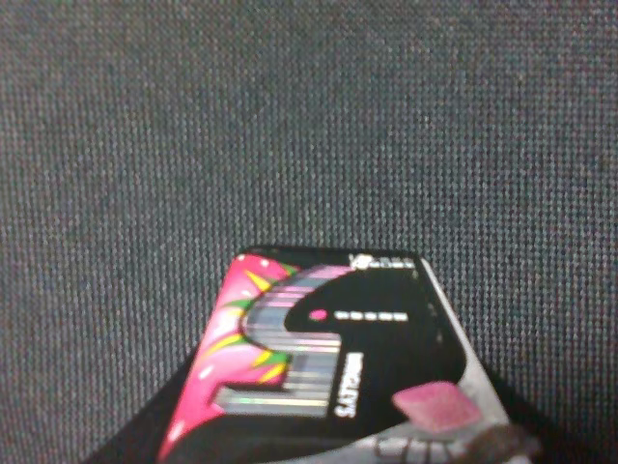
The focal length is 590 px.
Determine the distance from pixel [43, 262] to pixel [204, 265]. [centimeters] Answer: About 4.3 centimeters, straight-line.
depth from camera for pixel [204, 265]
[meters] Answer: That's 0.156 meters.
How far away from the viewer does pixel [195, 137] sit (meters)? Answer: Depth: 0.153 meters.
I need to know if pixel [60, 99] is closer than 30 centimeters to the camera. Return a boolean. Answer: True
